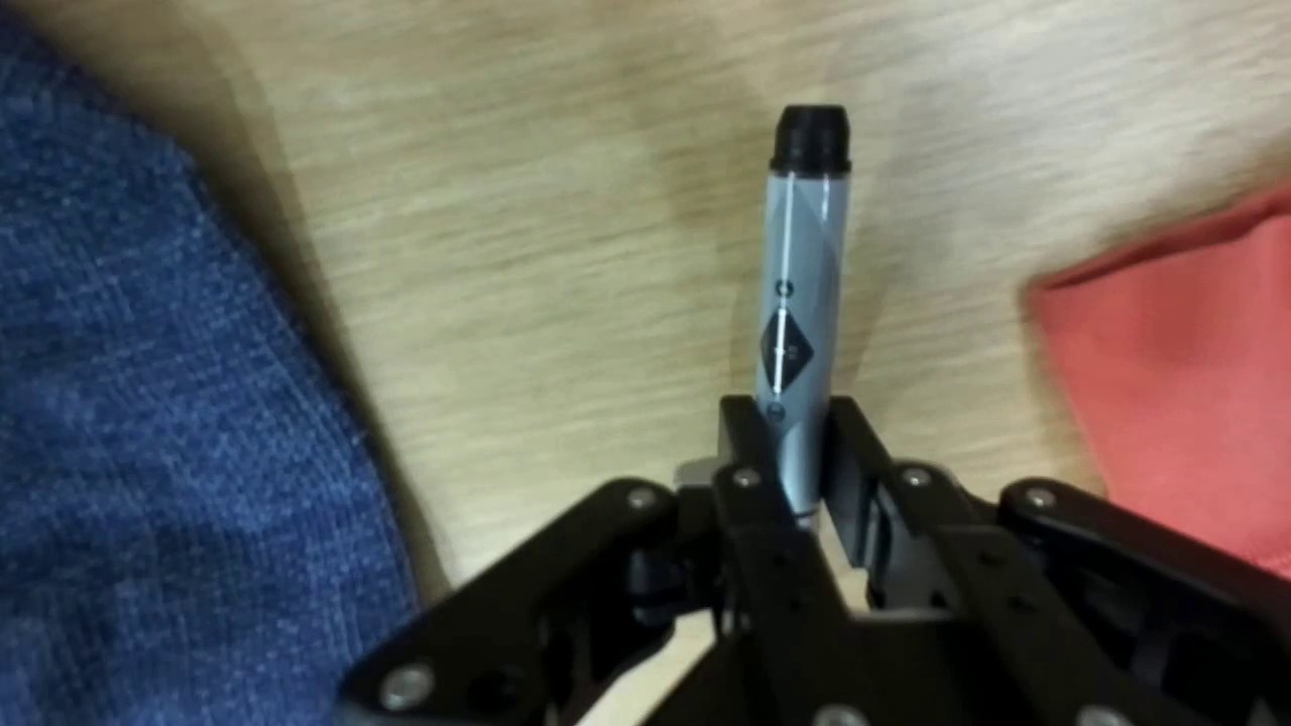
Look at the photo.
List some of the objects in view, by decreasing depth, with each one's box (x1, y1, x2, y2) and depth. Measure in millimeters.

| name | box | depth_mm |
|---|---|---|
| blue denim cloth | [0, 9, 416, 726] | 190 |
| red cloth | [1029, 184, 1291, 577] | 160 |

